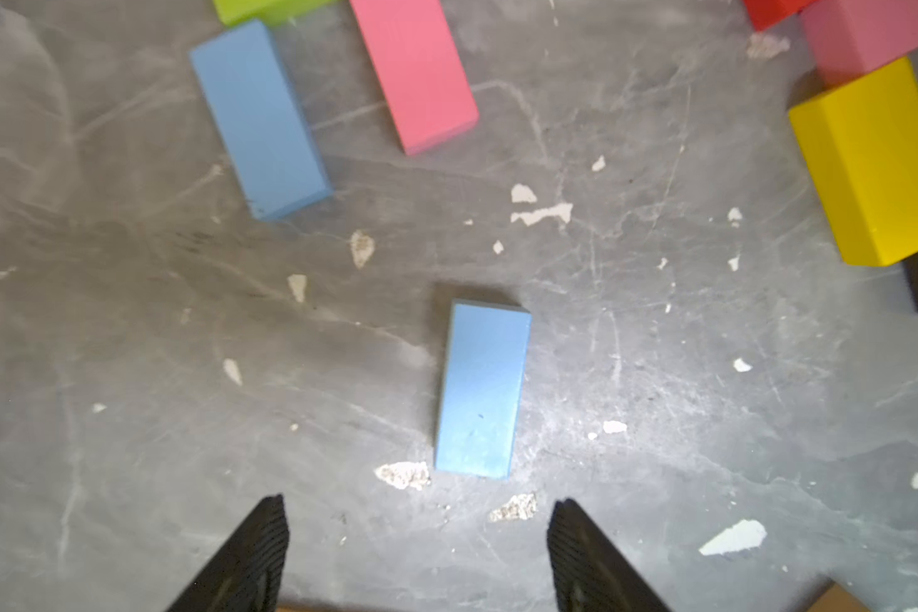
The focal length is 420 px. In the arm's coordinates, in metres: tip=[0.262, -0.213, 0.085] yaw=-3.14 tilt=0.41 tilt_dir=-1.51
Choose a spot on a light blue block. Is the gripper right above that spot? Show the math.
Light blue block: at (482, 388)
Going straight down, the gripper lands at: (414, 403)
Offset right in the image: about 0.025 m
Offset up in the image: about 0.011 m
Image right, in the arm's axes = (cos(yaw), sin(yaw)) = (cos(-3.14), sin(-3.14)) = (-1.000, -0.002)
Image up, in the arm's axes = (-sin(yaw), cos(yaw)) = (0.002, -1.000)
Move = offset right * image right + offset up * image up = 0.025 * (-1.000, -0.002) + 0.011 * (0.002, -1.000) = (-0.025, -0.011) m
Goal = tip + move = (0.262, -0.213) + (-0.025, -0.011) = (0.237, -0.224) m
Length of the move = sqrt((-0.025)^2 + (-0.011)^2) = 0.027 m
Lined up (within 0.02 m)? 0.027 >= 0.02, so no
